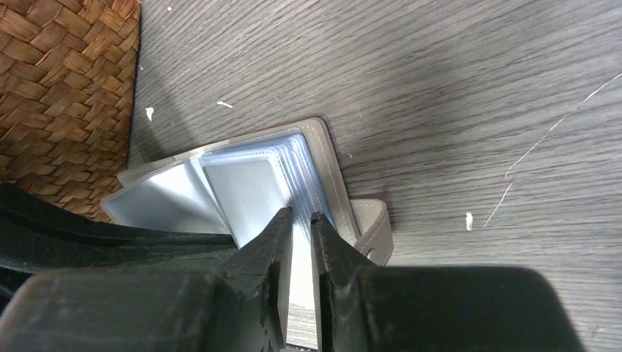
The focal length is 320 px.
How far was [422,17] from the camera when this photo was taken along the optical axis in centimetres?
10.1

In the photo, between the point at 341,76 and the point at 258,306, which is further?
the point at 341,76

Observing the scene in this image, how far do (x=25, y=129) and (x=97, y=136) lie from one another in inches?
1.50

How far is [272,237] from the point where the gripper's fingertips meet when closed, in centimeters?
4.4

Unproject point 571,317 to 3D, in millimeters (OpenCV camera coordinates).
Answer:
(102, 53, 121)

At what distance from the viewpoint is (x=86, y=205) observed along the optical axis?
21.0cm

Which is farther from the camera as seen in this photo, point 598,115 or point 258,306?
point 598,115

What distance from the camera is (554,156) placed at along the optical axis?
0.329ft

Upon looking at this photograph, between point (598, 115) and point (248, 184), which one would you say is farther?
point (248, 184)

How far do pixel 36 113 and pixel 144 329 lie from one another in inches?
7.12

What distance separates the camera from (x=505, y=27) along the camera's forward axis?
3.62 inches

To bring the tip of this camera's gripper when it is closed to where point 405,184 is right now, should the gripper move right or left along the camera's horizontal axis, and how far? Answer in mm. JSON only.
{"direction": "right", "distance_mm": 43}

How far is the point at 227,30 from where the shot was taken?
0.14m

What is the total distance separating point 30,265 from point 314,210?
0.12 metres

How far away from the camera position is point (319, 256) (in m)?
0.09

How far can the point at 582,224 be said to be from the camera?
0.10 meters

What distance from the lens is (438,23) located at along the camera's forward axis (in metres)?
0.10

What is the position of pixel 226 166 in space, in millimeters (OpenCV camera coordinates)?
(-42, -7, 163)

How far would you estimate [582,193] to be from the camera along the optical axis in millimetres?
101

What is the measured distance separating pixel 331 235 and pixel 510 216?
0.07m

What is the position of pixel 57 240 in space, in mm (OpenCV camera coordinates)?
(-112, 27, 140)

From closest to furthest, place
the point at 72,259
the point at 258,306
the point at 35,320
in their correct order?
the point at 35,320
the point at 258,306
the point at 72,259

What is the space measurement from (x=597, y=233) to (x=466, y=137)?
0.05 m

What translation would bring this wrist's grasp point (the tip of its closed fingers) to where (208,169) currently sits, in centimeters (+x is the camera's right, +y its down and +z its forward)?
(-5.1, -2.4, 2.5)

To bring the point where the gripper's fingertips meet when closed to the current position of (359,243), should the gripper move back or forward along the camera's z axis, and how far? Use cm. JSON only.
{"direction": "back", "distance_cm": 2.6}

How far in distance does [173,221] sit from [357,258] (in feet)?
0.50

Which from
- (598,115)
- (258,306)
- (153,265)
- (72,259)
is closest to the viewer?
(258,306)
